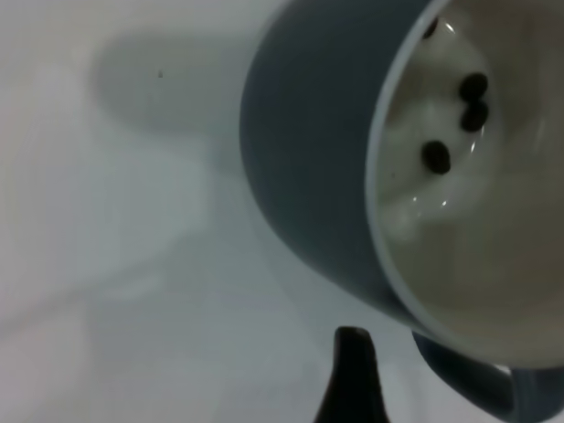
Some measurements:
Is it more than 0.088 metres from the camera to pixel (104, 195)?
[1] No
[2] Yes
2
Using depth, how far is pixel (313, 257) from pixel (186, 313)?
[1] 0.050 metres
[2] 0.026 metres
1
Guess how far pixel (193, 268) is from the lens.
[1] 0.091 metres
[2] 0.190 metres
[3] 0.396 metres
2
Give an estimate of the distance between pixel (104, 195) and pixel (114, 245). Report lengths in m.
0.017 metres
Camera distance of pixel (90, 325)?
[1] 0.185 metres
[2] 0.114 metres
1
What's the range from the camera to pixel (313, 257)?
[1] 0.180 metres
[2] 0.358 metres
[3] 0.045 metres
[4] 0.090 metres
1
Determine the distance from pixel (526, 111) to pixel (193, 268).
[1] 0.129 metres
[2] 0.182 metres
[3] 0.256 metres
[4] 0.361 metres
1
